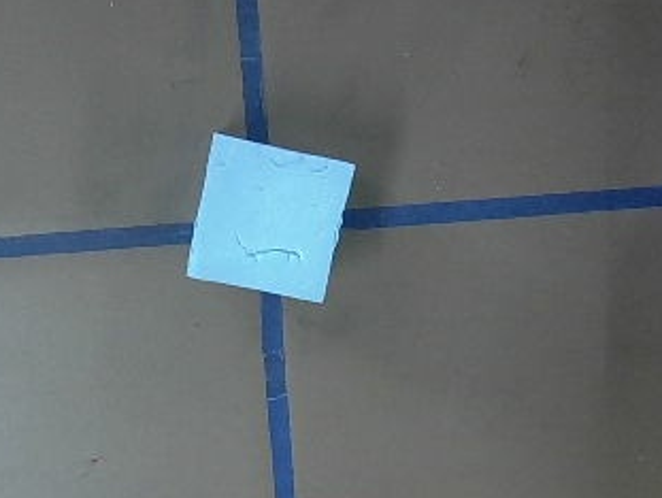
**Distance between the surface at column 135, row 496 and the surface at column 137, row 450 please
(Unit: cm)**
2.4 cm

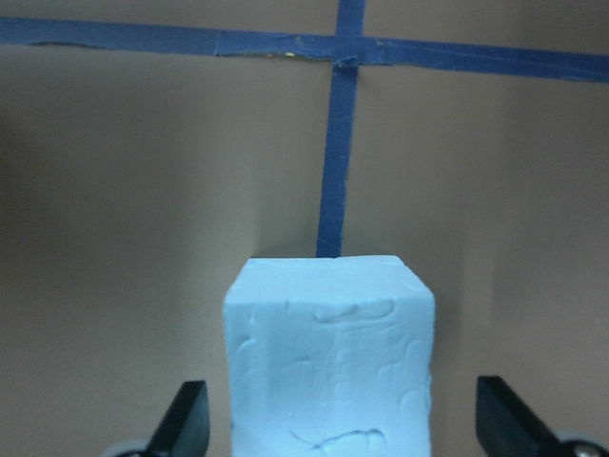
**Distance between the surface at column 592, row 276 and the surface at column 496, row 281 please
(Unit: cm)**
3.8 cm

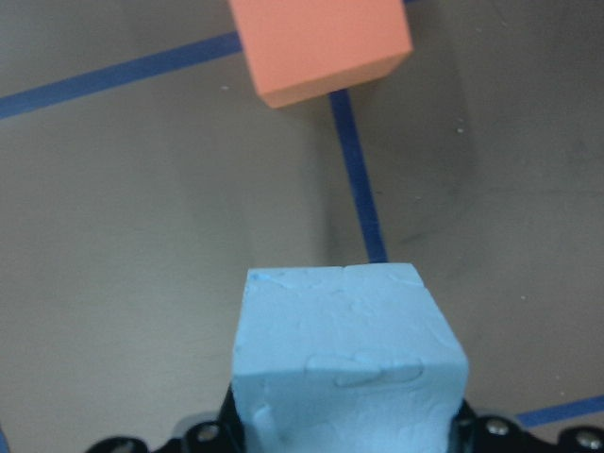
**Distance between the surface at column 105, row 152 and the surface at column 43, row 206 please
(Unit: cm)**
4.4 cm

